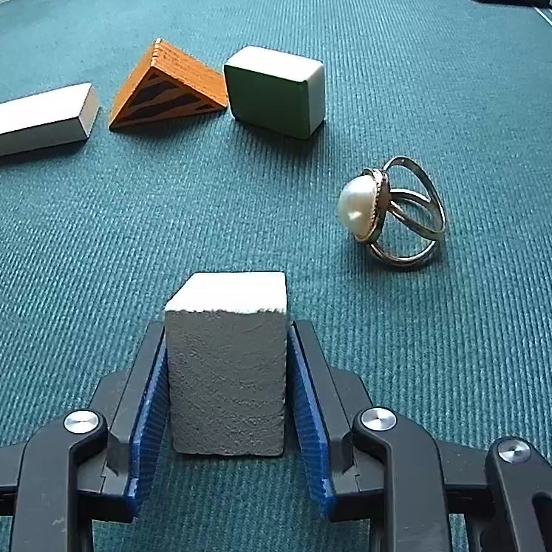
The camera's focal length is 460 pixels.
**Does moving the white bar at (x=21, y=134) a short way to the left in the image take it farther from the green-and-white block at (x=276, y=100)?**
yes

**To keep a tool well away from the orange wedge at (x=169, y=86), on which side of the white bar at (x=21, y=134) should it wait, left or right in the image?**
left

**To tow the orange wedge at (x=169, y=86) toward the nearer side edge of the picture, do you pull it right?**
no

